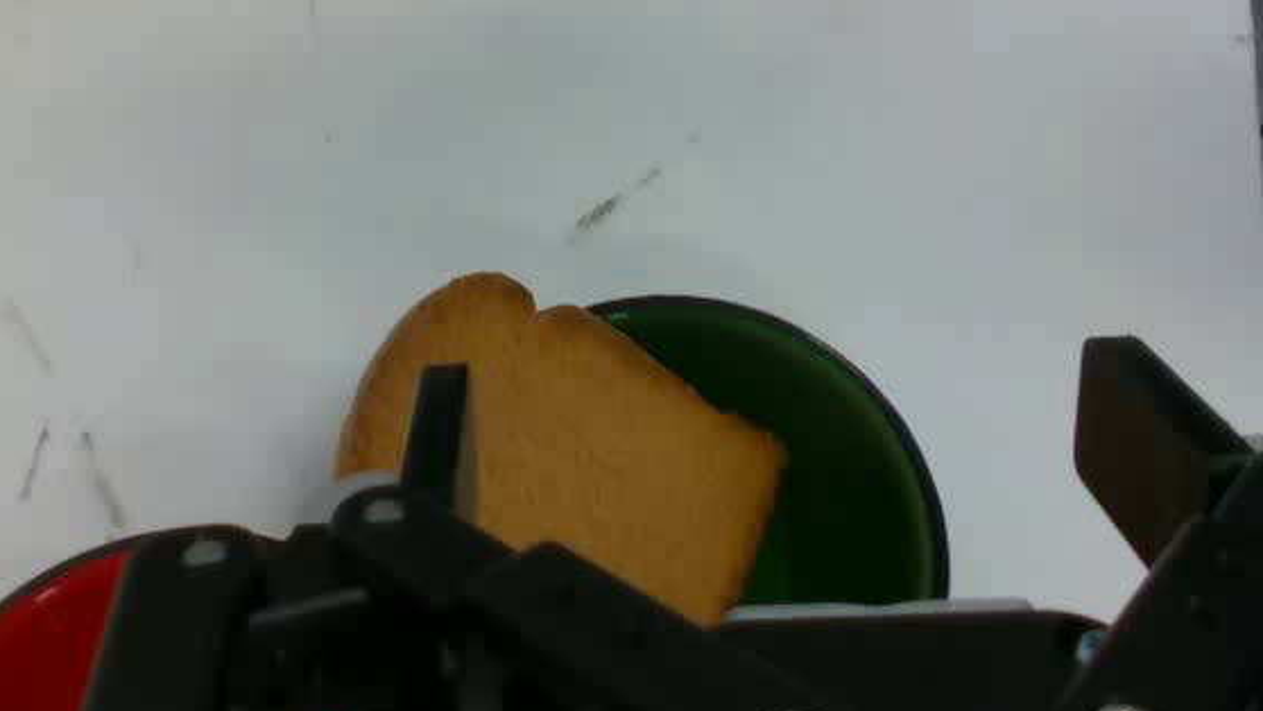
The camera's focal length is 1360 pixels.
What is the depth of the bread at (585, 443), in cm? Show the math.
True size ≈ 13.1 cm
Edges: (377, 355), (767, 521)
Size in pixels = √((767 − 377)² + (521 − 355)²) = 424 px
Distance = focal length × true size / size in pixels = 1360 × 13.1 / 424 = 42.0 cm
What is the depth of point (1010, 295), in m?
0.49
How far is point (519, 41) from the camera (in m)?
0.58
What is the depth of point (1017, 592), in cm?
43.8
